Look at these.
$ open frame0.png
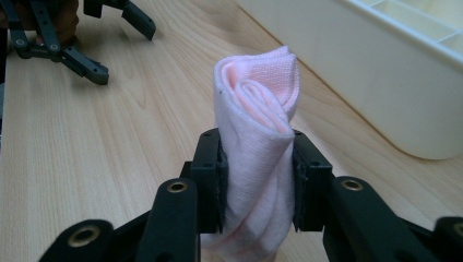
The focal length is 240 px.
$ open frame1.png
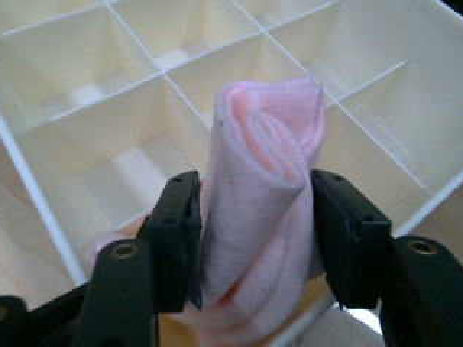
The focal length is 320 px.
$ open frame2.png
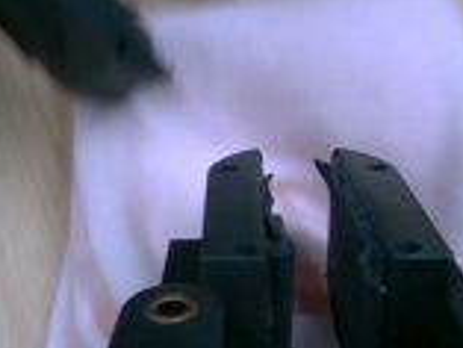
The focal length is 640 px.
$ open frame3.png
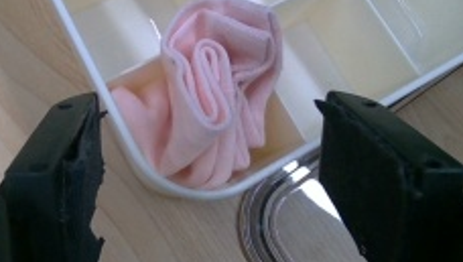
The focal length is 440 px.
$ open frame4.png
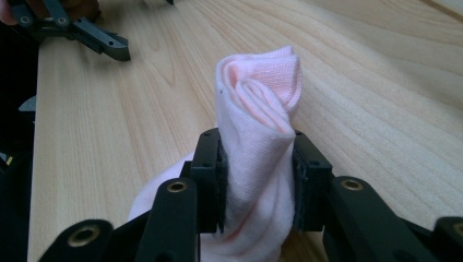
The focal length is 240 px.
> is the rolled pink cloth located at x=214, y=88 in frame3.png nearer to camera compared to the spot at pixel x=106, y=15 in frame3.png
yes
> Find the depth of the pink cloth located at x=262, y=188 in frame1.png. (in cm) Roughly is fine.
7 centimeters
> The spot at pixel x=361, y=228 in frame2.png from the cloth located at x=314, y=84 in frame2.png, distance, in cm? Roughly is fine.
4 centimeters
